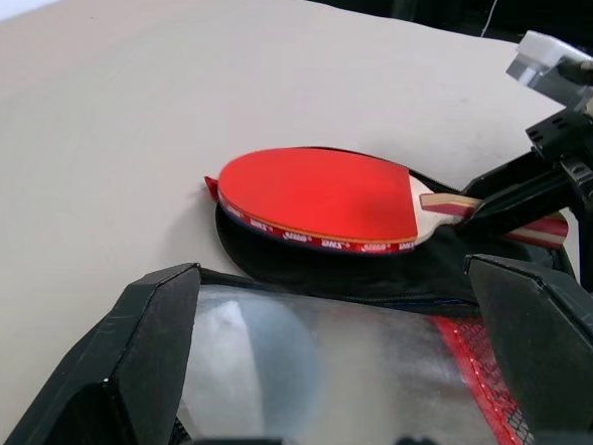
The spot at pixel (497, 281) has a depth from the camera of 0.092 meters.
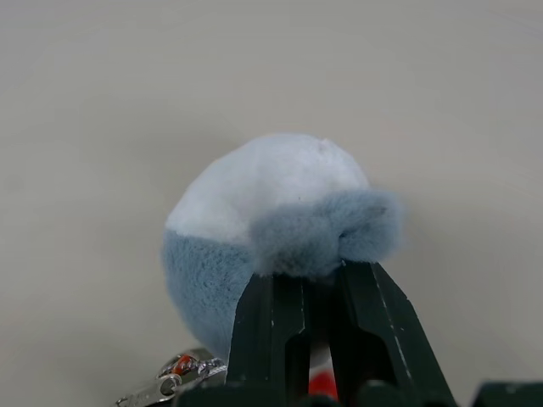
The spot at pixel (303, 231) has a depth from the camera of 0.069 meters.
